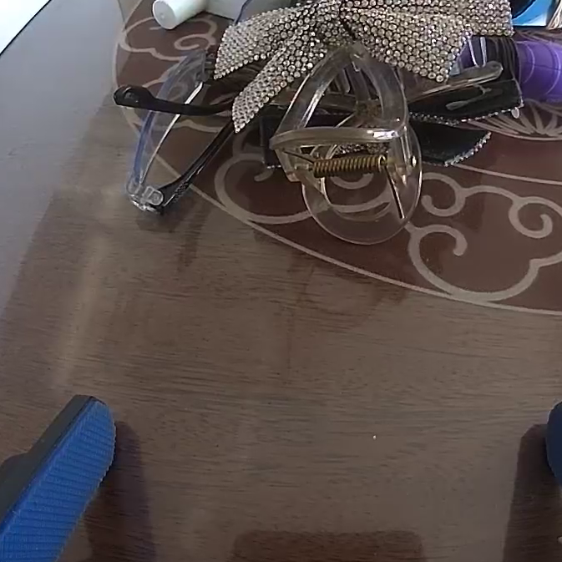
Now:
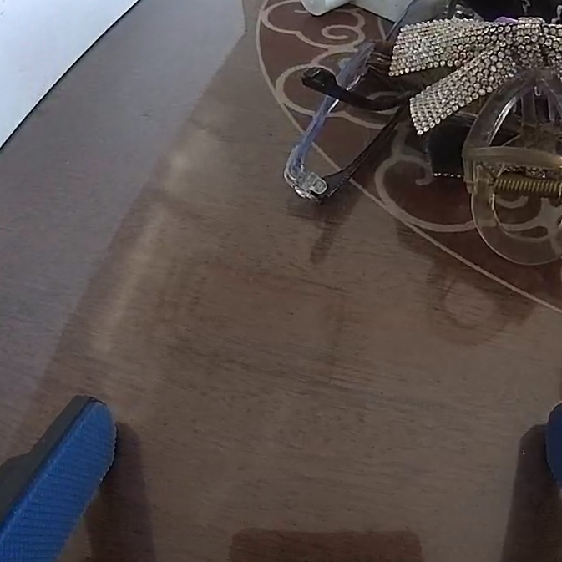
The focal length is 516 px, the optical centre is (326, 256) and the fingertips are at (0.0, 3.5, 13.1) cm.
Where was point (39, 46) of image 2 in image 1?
out of view
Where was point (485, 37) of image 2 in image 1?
[291, 23]
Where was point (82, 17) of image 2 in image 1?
out of view
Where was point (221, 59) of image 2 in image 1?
[83, 89]
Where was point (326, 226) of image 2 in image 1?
[175, 236]
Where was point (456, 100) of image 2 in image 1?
[266, 91]
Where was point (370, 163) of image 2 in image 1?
[210, 166]
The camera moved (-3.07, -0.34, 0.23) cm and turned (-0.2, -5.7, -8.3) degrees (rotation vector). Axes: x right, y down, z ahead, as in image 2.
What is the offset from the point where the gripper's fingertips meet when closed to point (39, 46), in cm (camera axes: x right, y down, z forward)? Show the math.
Match in image 1: out of view, so can't triangulate
Depth ≈ 17.7 cm
Right of the camera ≈ -11.9 cm
Down from the camera ≈ -8.7 cm
Offset = (right, down, depth) - fingertips = (-11.9, -8.7, 17.7) - (0.0, 3.5, 13.1) = (-11.9, -12.2, 4.6) cm
Between the fingers? no
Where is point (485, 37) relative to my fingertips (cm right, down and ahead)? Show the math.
Match in image 1: (291, 23)
Lens distortion: too large to triangulate
Depth ≈ 12.7 cm
Right of the camera ≈ 4.4 cm
Down from the camera ≈ -6.0 cm
Offset = (right, down, depth) - fingertips = (4.4, -6.0, 12.7) - (0.0, 3.5, 13.1) = (4.4, -9.5, -0.4) cm
Between the fingers? no
